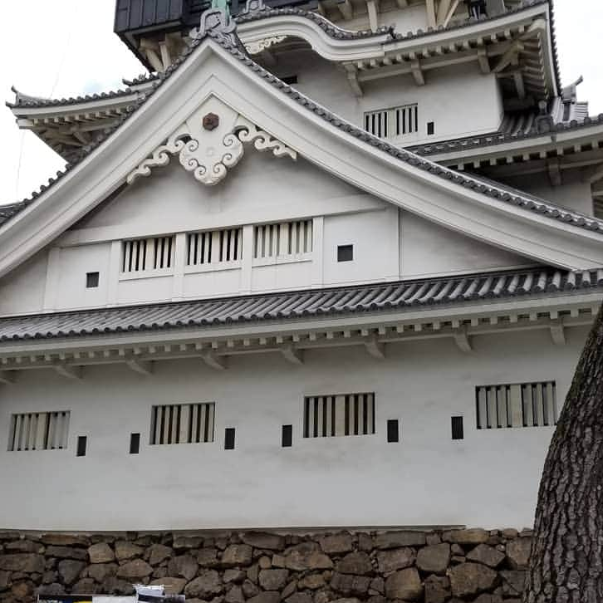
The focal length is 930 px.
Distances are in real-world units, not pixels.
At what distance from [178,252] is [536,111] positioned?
305 inches

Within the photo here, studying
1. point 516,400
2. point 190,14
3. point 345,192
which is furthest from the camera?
point 190,14

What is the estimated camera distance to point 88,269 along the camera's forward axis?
13.9m

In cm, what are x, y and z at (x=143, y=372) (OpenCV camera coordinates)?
(-213, 96, 1255)

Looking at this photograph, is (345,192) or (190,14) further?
(190,14)

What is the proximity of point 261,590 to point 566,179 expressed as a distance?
805 centimetres

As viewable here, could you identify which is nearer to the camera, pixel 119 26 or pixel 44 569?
pixel 44 569

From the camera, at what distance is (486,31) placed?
15.6 m

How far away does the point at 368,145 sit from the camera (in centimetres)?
1223

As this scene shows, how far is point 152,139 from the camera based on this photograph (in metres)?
13.6

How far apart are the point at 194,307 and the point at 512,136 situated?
219 inches

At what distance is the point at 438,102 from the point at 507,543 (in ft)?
29.6

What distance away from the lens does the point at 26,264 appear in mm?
14127

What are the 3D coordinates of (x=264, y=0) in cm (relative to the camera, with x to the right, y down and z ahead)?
(-76, -622, 1934)

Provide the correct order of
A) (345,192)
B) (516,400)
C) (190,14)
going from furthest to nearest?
(190,14) → (345,192) → (516,400)

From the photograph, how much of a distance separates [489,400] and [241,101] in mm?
5615

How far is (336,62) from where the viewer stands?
16703 mm

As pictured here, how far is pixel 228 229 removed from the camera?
13430 millimetres

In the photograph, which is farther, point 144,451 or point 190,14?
point 190,14

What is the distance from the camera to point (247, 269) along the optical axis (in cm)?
1308

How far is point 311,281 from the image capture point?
12.7 m

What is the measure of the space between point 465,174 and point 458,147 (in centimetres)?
43

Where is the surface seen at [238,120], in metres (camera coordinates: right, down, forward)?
(-0.90, -2.61, 13.45)
